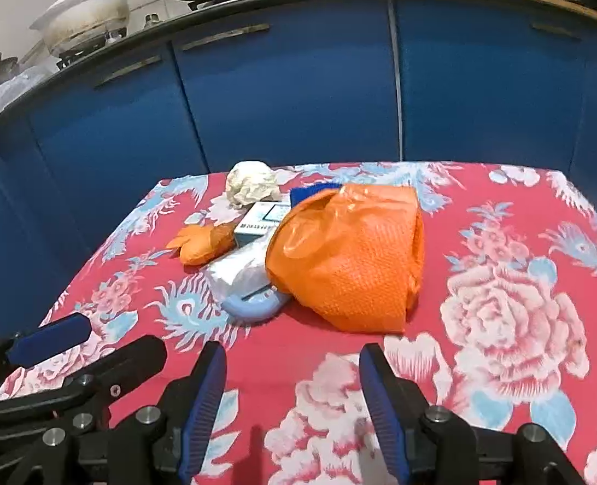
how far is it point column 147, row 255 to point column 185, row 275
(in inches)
Approx. 2.8 inches

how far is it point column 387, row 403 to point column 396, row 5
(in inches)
Approx. 22.6 inches

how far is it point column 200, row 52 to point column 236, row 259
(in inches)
Approx. 16.8 inches

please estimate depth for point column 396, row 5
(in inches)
Approx. 17.0 inches

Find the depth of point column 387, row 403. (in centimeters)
Approx. 8.3 centimeters

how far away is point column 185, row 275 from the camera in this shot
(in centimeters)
Approx. 28.4 centimeters

